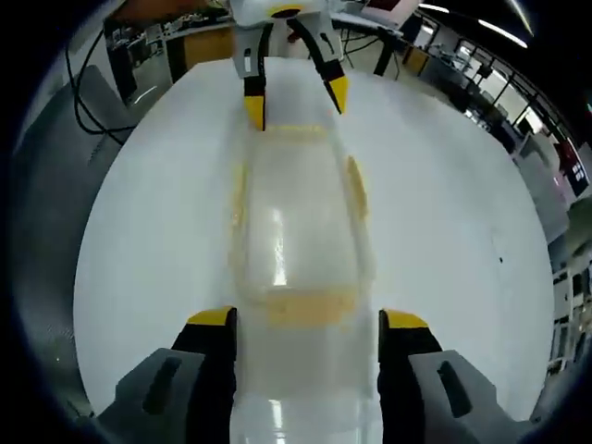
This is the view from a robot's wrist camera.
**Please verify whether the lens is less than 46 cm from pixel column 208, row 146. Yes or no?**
Yes

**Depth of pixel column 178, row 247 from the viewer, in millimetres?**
143 mm.

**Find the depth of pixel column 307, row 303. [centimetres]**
Roughly 14.0 cm from the viewpoint.

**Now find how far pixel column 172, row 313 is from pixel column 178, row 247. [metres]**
Roughly 0.056 m.

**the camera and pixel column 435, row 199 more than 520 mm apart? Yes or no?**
No

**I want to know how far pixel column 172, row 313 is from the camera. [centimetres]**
11.9 cm from the camera.

